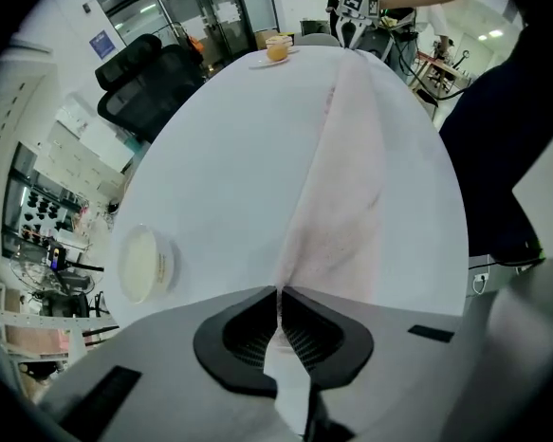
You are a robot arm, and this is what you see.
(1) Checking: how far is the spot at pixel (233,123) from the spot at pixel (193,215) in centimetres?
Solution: 19.4 centimetres
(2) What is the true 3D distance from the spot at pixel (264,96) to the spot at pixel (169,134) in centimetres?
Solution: 26.3 centimetres
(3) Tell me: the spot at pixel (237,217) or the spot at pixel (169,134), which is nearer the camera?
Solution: the spot at pixel (237,217)
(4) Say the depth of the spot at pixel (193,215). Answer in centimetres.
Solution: 19.2 centimetres
